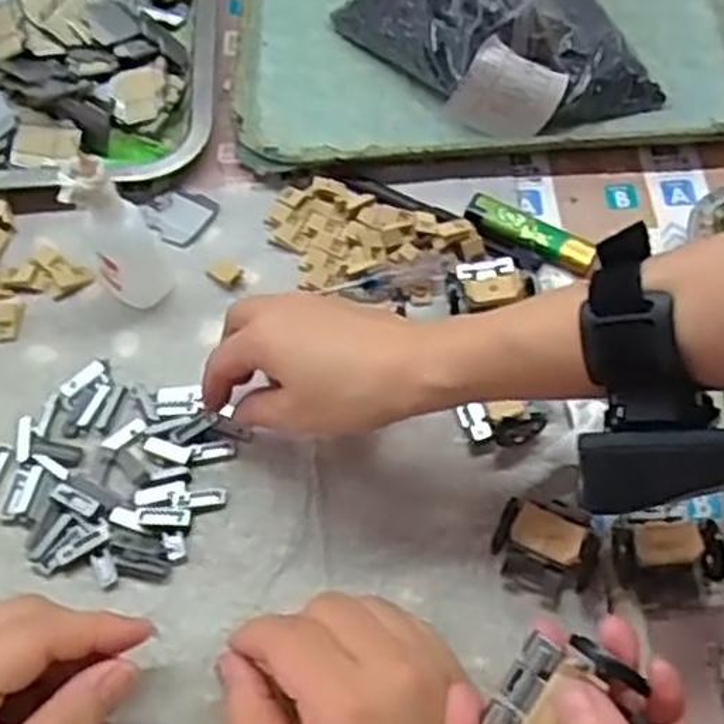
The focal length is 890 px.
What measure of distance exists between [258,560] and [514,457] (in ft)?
0.432

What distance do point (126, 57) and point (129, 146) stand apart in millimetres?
59

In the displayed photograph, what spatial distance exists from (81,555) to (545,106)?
0.348 meters

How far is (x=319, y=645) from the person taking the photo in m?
0.371

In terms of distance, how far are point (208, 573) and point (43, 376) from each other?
144 millimetres

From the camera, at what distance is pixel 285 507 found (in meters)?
0.457

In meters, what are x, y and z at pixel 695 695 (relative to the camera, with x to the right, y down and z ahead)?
(0.148, 0.145, 0.403)

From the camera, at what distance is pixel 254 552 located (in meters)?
0.451

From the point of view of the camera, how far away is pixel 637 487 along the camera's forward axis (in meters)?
0.345

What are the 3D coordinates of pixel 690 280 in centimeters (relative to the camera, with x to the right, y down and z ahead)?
(11.9, -2.9, 31.1)

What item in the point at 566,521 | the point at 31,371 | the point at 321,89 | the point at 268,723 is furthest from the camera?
the point at 321,89

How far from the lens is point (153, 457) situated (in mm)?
472

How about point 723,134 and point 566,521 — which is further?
point 723,134

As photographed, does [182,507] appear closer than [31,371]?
Yes

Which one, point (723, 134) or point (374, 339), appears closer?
point (374, 339)

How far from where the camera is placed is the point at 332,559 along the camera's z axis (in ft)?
1.454

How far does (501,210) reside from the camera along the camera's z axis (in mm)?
517

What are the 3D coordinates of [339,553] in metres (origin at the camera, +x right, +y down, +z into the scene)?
(-0.009, 0.089, 0.444)

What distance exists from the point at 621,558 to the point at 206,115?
14.00 inches

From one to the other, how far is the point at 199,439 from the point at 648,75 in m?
0.355

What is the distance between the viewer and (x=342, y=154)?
1.804 ft

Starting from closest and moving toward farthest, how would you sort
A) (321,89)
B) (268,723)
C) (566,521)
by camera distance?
1. (268,723)
2. (566,521)
3. (321,89)

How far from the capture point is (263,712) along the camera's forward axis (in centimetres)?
38.0
